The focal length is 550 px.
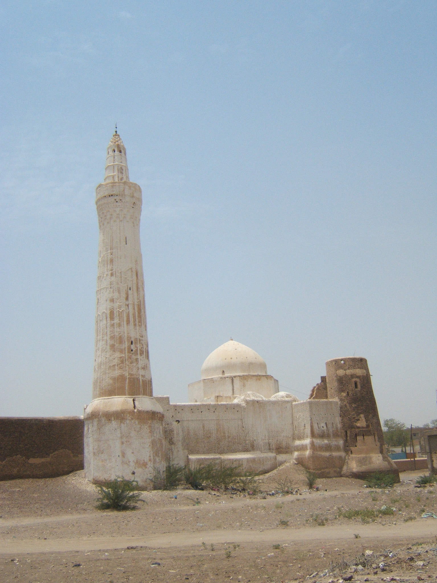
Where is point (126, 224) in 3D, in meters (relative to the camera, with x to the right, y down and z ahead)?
(-3.51, -2.55, 20.95)

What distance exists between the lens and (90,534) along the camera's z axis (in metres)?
11.7

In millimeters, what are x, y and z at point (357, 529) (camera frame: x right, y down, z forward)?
(2814, 4828, 11109)

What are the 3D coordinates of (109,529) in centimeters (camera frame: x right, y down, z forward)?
(-242, 530, 1219)

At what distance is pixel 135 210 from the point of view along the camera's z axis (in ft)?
70.0

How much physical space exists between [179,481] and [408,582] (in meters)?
13.9

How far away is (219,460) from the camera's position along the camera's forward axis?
70.6 feet

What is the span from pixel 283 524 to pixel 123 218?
42.6ft

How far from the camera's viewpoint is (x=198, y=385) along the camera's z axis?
90.6ft

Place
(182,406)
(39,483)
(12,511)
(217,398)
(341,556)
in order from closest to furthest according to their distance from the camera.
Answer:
(341,556)
(12,511)
(39,483)
(182,406)
(217,398)

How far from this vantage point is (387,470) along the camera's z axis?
22.6 m

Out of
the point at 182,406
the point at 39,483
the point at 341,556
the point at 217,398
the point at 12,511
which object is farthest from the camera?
the point at 217,398

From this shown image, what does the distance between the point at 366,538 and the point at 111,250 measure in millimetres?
13823

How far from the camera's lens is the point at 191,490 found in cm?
1834

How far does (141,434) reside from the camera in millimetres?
18297

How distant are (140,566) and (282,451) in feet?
51.8

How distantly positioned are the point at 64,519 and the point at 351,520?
7.17m

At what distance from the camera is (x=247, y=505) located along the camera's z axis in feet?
50.5

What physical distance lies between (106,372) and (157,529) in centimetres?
800

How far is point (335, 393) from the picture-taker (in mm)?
24312

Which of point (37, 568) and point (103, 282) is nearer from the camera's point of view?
point (37, 568)

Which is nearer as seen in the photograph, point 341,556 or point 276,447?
point 341,556
